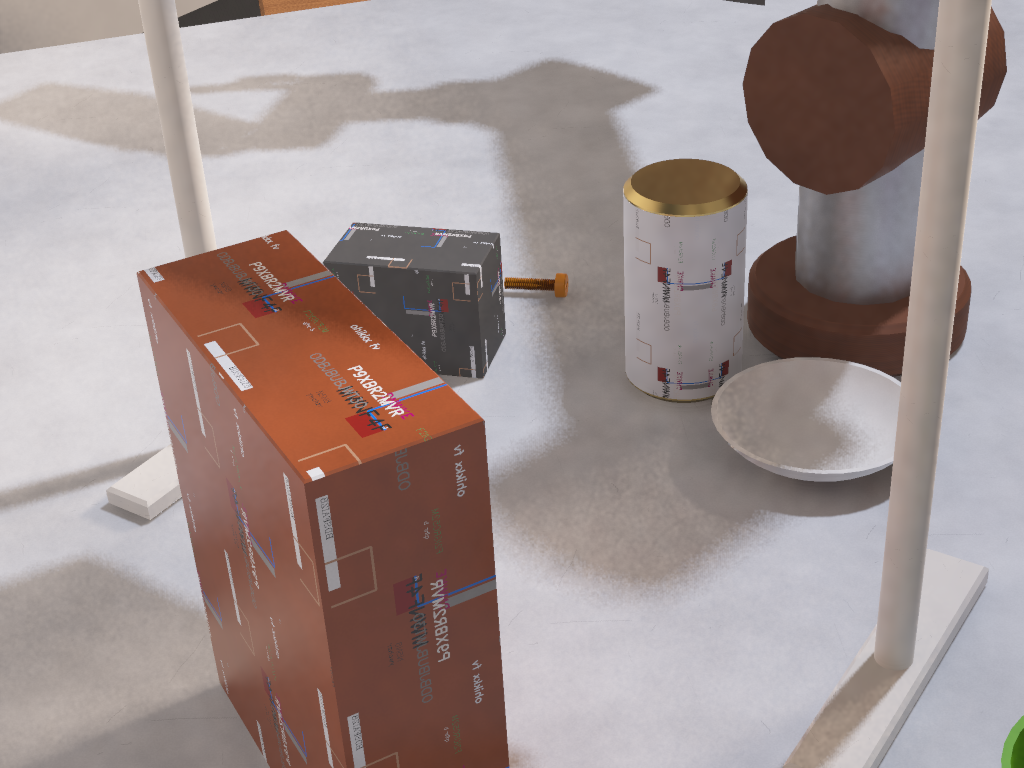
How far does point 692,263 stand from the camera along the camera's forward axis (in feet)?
2.653

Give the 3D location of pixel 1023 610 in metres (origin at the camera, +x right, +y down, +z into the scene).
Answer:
(0.233, 0.103, 0.701)

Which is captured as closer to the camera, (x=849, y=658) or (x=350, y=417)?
(x=350, y=417)

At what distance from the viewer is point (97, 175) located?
1166mm

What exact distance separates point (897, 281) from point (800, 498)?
161mm

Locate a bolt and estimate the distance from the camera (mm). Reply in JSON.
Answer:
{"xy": [540, 284], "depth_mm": 966}

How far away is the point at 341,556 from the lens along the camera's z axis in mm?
476

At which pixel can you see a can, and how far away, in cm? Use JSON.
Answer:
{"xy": [684, 278], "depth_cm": 81.4}

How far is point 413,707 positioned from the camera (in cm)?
52.2

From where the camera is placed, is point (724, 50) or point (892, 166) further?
point (724, 50)

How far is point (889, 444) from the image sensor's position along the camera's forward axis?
80.4 cm

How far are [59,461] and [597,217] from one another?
1.341ft

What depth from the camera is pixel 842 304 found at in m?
0.875

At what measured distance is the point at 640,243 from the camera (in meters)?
0.816

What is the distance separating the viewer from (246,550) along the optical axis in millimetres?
554

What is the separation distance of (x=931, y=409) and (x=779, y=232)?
45.9 centimetres

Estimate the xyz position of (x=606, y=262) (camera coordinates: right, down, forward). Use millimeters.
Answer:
(62, -79, 1006)

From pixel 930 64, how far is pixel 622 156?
14.93 inches

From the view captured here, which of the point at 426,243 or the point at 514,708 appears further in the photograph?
the point at 426,243
